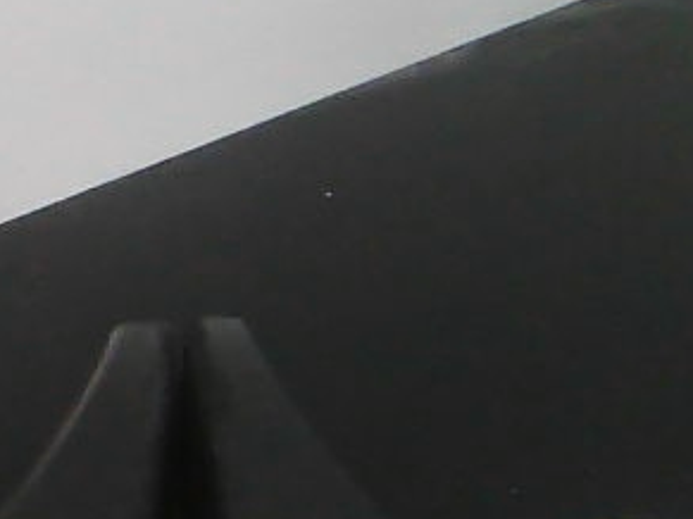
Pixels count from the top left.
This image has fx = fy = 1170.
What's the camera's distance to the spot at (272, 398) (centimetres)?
~9.8 centimetres

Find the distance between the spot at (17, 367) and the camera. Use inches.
~23.6 inches

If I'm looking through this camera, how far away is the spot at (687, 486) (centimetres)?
~51.1 centimetres

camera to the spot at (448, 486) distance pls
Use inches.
~20.2 inches

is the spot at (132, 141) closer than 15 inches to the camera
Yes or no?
No

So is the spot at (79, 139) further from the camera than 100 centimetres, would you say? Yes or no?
No

